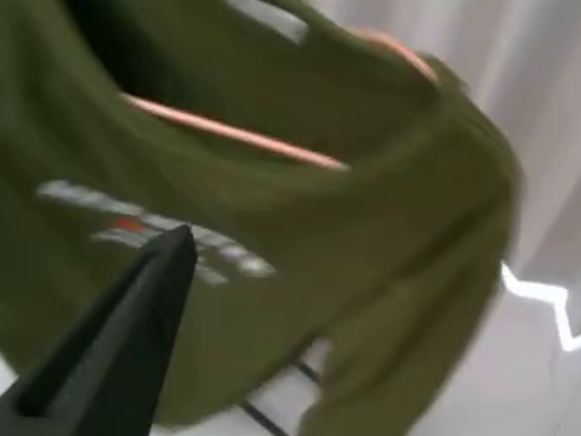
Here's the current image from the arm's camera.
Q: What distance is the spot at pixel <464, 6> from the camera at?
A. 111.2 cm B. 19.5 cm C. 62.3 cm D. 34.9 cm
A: A
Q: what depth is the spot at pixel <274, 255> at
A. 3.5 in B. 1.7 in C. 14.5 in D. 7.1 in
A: C
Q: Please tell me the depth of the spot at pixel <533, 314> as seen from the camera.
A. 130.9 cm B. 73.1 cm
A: A
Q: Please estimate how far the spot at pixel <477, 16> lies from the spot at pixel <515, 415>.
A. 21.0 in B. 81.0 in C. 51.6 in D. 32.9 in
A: D
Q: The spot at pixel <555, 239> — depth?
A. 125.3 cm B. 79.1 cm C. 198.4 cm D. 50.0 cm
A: A
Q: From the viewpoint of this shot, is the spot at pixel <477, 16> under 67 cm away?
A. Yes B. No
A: B
